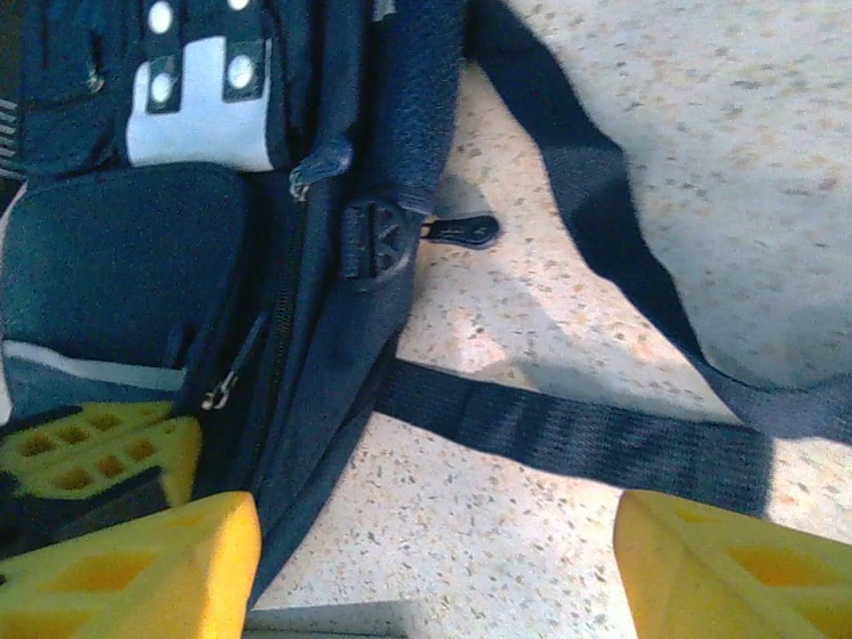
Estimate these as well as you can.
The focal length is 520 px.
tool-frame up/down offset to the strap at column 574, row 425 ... down by 3.2 centimeters
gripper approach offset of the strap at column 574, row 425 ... 6.9 centimeters
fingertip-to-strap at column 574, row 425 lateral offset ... right by 4.6 centimeters
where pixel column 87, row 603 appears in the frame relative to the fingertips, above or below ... below
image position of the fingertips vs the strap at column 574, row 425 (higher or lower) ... lower
